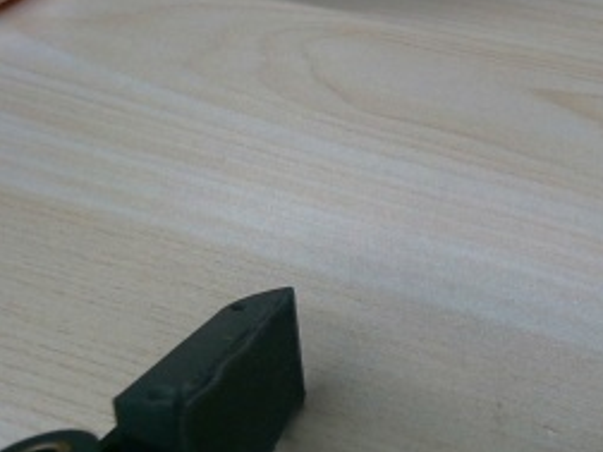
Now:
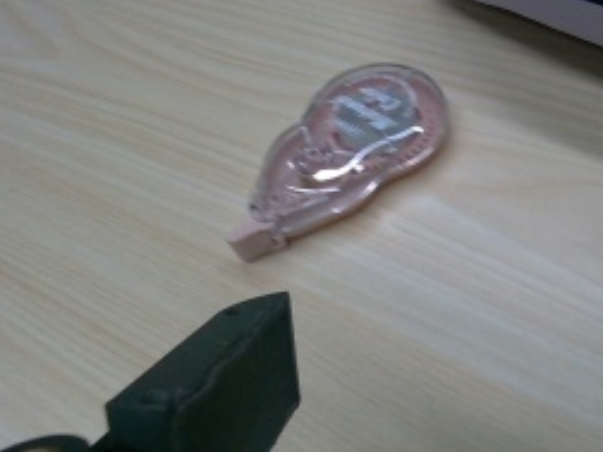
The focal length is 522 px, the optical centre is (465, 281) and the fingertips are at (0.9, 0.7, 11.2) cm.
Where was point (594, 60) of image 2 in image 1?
out of view
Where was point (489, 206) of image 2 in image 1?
[82, 36]
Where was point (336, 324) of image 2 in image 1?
out of view
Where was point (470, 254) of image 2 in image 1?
[48, 82]
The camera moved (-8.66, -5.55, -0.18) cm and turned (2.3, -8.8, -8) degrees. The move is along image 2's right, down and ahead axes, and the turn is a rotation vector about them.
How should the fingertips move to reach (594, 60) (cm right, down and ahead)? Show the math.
In image 1: out of view, so can't triangulate
Depth: about 21.0 cm
Right of the camera = (x - centre x) * depth / focal length = (594 - 465) * 21.0 / 522 = 5.2 cm
Down from the camera = (y - centre y) * depth / focal length = (60 - 281) * 21.0 / 522 = -8.9 cm
Offset = (right, down, depth) - fingertips = (5.2, -8.9, 21.0) - (0.9, 0.7, 11.2) = (4.3, -9.6, 9.8) cm
Is that point where the fingertips would close? no
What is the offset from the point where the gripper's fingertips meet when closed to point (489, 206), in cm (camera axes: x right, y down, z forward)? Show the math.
In image 1: (82, 36)
Lens distortion: small
Corrected for the turn = (82, 36) rotated by (-2.3, 8.8, 8) degrees = (230, 41)
Parallax in x = 230 - 489 = -259 px
Pixels from centre = 230 - 465 = -235 px
Depth = (focal length * move right - pixels from centre * move ahead) / parallax = (522 * (-8.66) - (-235) * (-0.18)) / (-259) = (-4520.52 - 42.3) / (-259) = -4562.82 / (-259) = 17.6 cm
Right of the camera = (x - centre x) * depth / focal length = (489 - 465) * 17.6 / 522 = 0.8 cm
Down from the camera = (y - centre y) * depth / focal length = (206 - 281) * 17.6 / 522 = -2.5 cm
Offset = (right, down, depth) - fingertips = (0.8, -2.5, 17.6) - (0.9, 0.7, 11.2) = (-0.1, -3.2, 6.4) cm
Is that point where the fingertips would close? no
